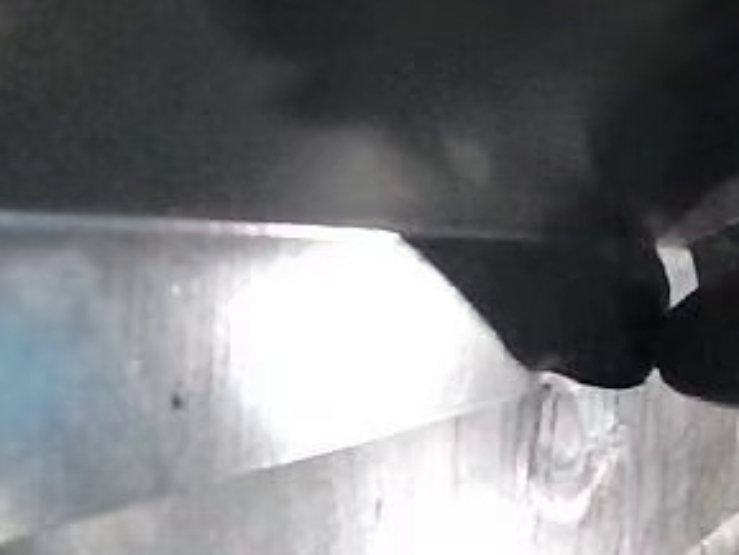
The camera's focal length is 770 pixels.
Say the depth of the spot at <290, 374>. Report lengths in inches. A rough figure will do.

I'd estimate 4 inches.

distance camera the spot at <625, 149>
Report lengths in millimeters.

The camera is 106 millimeters from the spot at <625, 149>.

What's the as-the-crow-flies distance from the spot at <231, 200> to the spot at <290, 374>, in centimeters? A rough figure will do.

~2 centimeters

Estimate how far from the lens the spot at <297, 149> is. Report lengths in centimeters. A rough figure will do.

Approximately 8 centimeters.

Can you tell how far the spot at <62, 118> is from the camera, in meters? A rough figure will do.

It's about 0.07 meters away.

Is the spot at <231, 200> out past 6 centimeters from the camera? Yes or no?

Yes.

